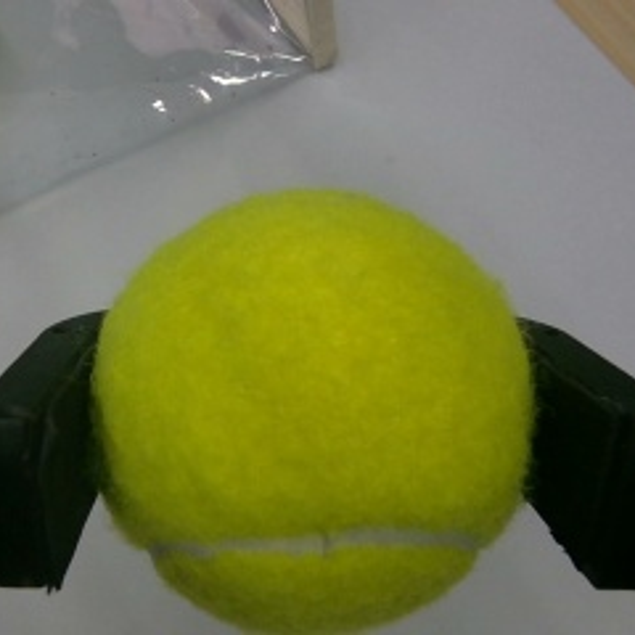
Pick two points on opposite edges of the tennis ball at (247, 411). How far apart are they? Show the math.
Real size ≈ 6.0 cm
Opposite edges: (93, 411), (530, 411)
Apparent size = 530 - 93 = 437 px
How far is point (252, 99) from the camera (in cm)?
22.8
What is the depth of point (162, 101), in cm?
22.5
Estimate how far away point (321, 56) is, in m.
0.229
